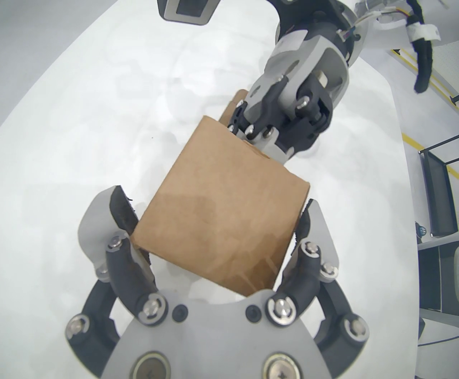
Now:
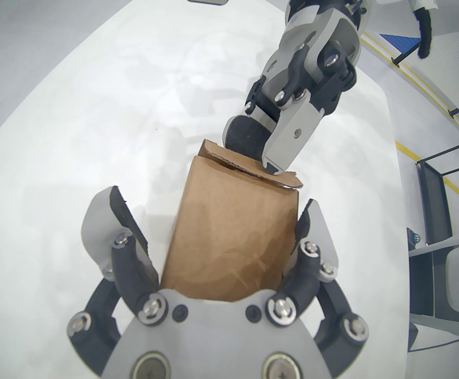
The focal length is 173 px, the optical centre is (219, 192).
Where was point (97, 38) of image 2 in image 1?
[85, 40]
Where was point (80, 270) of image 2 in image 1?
[79, 294]
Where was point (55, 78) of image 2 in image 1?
[41, 88]
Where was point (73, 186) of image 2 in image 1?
[66, 205]
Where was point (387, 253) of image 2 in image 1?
[397, 254]
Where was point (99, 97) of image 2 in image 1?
[89, 106]
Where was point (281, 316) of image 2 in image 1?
on the gripper
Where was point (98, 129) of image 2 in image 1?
[90, 140]
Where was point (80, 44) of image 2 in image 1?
[67, 49]
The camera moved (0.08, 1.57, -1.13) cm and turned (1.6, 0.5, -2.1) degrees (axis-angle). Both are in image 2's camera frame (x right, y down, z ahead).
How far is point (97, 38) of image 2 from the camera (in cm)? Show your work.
Match in image 1: (85, 40)
Lens distortion: too large to triangulate
Depth ≈ 20.1 cm
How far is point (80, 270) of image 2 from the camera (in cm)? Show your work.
Match in image 1: (79, 294)
Lens distortion: too large to triangulate
Depth ≈ 13.5 cm
